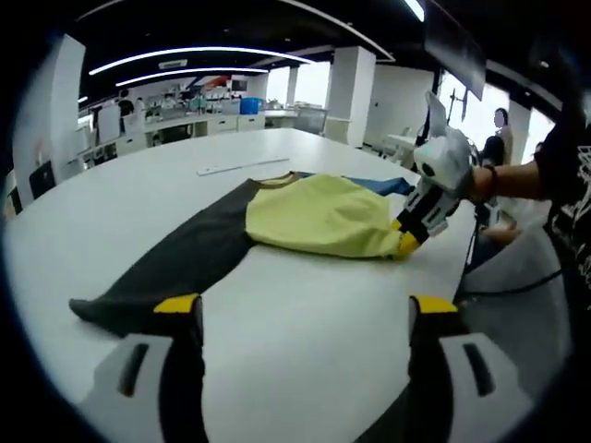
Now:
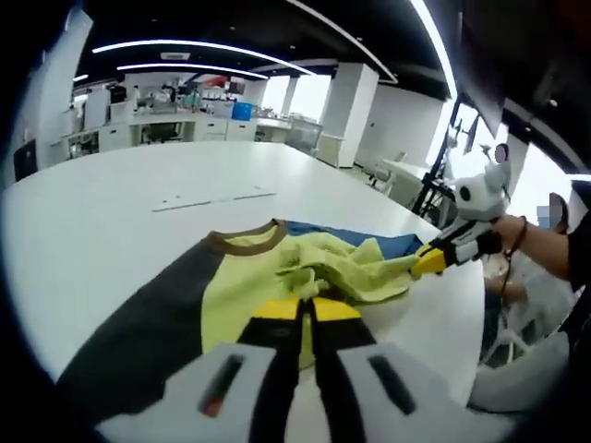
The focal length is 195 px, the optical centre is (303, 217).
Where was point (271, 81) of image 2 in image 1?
[271, 74]
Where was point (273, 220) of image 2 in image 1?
[290, 171]
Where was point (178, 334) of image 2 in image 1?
[231, 226]
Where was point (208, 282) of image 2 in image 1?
[249, 202]
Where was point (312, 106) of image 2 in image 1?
[316, 93]
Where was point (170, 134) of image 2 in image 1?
[183, 136]
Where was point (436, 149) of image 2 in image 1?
hidden
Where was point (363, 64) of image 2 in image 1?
[358, 46]
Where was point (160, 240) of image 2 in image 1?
[210, 188]
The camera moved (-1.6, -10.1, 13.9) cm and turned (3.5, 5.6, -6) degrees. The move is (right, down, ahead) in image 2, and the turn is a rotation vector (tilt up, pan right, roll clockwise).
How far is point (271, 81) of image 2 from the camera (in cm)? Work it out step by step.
Match in image 1: (271, 74)
Lens distortion: too large to triangulate
Estimated depth ≈ 593.3 cm
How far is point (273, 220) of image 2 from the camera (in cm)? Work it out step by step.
Match in image 1: (290, 171)
Lens distortion: small
Corrected for the turn = (290, 171) rotated by (-3.5, -5.6, 6) degrees = (275, 181)
Parallax in y = 181 − 220 = -39 px
Pixels from centre = 181 − 217 = -36 px
Depth = (focal length × move down − pixels from centre × move ahead) / parallax = (195 × (-10.1) − (-36) × 13.9) / (-39) = (-1969.5 − (-500.4)) / (-39) = -1469.1 / (-39) = 37.7 cm
